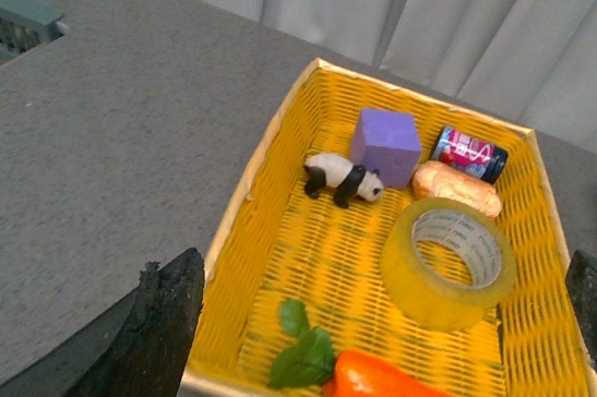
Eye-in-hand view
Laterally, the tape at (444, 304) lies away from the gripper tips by 7.1 centimeters right.
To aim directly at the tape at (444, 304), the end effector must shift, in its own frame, down.
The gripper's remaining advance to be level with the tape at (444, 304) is 16.9 centimeters.
